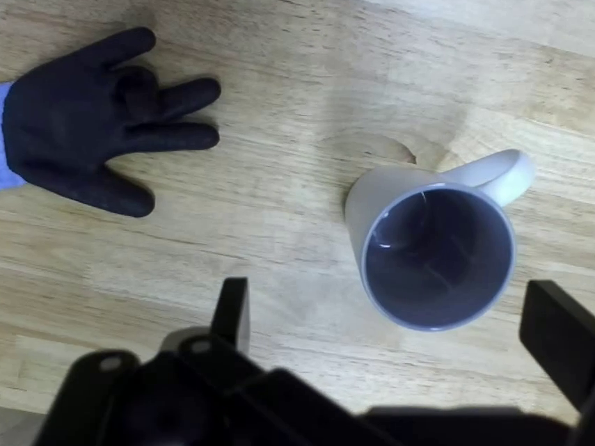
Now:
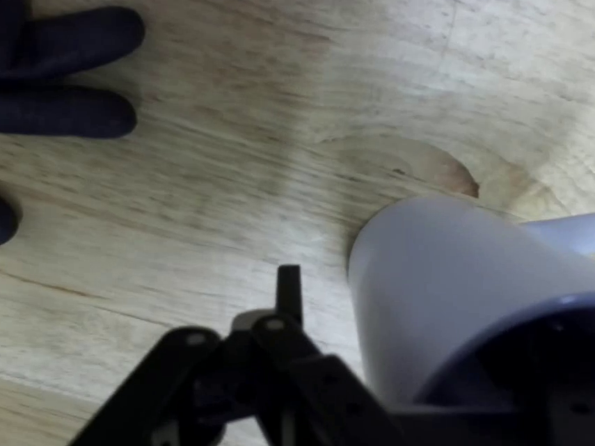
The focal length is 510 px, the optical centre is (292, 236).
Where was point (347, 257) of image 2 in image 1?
[343, 207]
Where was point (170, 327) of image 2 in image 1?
[243, 259]
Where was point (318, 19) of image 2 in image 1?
[313, 72]
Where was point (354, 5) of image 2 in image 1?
[332, 63]
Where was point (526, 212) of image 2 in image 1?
[446, 170]
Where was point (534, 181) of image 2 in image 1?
[447, 151]
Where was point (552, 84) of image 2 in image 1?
[449, 95]
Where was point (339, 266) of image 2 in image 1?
[339, 212]
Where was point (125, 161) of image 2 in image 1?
[212, 161]
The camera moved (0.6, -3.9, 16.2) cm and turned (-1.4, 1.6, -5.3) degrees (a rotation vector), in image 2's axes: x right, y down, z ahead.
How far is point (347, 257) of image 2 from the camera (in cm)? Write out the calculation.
Same point in image 1: (343, 207)
Lens distortion: small
With the camera's turn undone = (343, 207) rotated by (1.4, -1.6, 5.3) degrees = (332, 199)
Parallax in y = 199 - 257 = -58 px
Pixels from centre = 199 - 236 = -37 px
Depth = (focal length × move down - pixels from centre × move ahead) / parallax = (510 × (-3.9) - (-37) × 16.2) / (-58) = (-1989 - (-599.4)) / (-58) = -1389.6 / (-58) = 24.0 cm
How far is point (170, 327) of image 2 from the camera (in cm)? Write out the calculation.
Same point in image 1: (243, 259)
Lens distortion: small
With the camera's turn undone = (243, 259) rotated by (1.4, -1.6, 5.3) degrees = (227, 241)
Parallax in y = 241 - 327 = -86 px
Pixels from centre = 241 - 236 = 5 px
Depth = (focal length × move down - pixels from centre × move ahead) / parallax = (510 × (-3.9) - 5 × 16.2) / (-86) = (-1989 - 81) / (-86) = -2070 / (-86) = 24.1 cm
